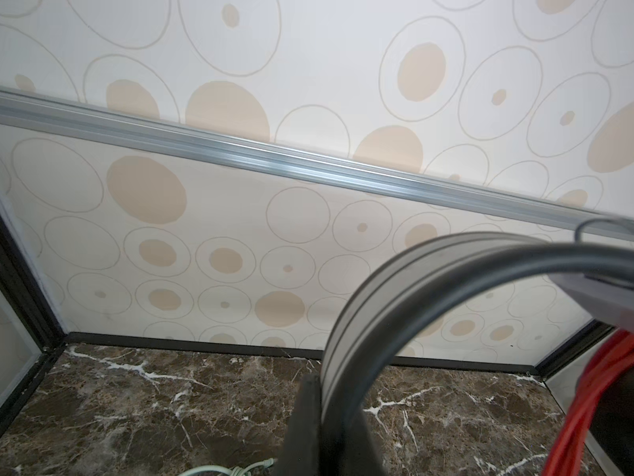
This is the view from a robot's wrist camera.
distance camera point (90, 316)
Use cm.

about 54.1 cm

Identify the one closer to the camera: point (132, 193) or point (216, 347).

point (132, 193)

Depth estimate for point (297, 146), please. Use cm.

about 36.8 cm

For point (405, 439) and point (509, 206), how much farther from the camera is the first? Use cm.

about 11.1 cm

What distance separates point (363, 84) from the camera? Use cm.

about 32.6 cm

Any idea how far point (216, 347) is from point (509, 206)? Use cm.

about 60.8 cm

